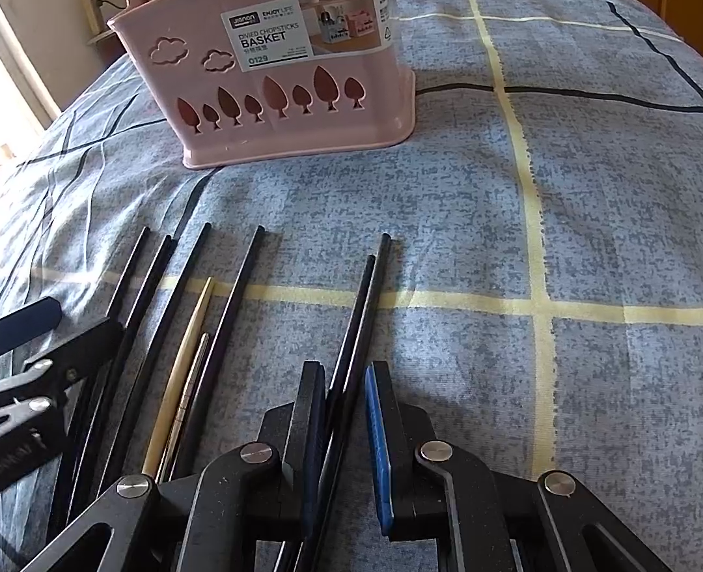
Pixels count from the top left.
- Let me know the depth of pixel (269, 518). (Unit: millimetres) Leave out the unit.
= 66
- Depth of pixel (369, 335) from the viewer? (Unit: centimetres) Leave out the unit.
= 13.8
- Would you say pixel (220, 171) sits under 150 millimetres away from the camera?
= No
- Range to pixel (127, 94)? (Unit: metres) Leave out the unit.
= 0.366
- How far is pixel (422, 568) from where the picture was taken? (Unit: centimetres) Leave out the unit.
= 9.1
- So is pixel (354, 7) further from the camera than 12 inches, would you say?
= No
